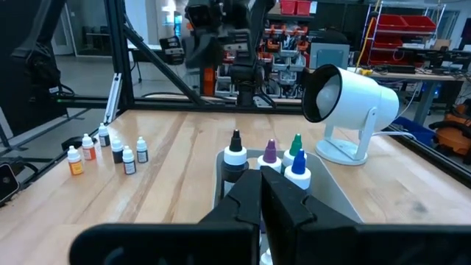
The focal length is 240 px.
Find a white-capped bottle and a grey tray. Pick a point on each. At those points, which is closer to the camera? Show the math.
White-capped bottle: at (141, 146), depth ≈ 42.8 cm
Grey tray: at (324, 188), depth ≈ 28.7 cm
Compare the depths: 28.7 < 42.8
Answer: grey tray
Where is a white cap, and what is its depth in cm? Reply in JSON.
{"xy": [128, 155], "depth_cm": 39.3}
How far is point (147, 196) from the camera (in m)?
0.355
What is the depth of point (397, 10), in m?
4.102
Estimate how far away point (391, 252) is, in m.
0.036
